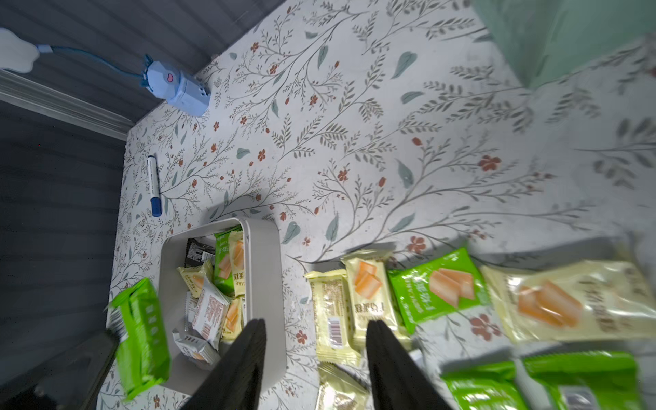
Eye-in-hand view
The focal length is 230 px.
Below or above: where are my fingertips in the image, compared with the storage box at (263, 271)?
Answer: Below
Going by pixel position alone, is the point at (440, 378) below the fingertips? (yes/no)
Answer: Yes
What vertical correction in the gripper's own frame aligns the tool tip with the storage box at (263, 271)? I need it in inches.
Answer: Down 4.1 in
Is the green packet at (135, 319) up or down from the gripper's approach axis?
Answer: Down
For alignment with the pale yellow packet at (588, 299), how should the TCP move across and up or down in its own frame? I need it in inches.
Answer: Right 6.9 in / down 1.3 in
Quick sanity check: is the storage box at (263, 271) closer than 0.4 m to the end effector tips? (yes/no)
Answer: Yes
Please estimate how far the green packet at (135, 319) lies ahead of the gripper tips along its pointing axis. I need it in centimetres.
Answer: Approx. 5.8 cm
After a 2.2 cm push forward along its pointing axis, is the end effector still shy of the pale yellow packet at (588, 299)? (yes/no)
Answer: Yes
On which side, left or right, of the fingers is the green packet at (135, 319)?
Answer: Left
